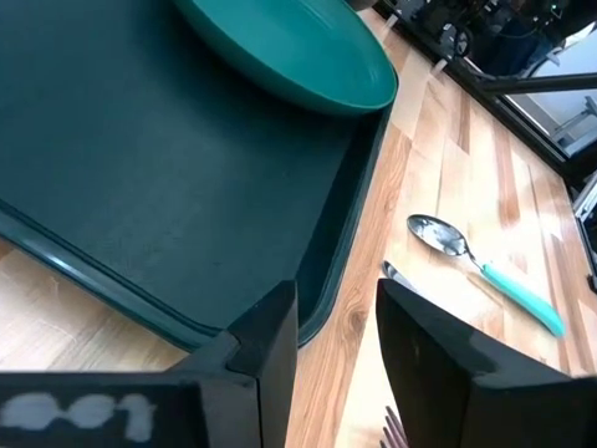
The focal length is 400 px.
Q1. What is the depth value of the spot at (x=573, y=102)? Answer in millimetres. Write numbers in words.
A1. two thousand five hundred seventeen millimetres

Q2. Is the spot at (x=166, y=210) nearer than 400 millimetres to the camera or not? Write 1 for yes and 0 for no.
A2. 1

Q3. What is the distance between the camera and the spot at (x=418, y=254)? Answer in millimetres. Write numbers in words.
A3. three hundred forty-three millimetres

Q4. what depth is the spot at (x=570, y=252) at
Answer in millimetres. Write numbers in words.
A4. five hundred forty-six millimetres

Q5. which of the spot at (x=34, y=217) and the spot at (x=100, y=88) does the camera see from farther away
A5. the spot at (x=100, y=88)

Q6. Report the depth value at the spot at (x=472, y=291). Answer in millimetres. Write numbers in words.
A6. three hundred fifty-seven millimetres

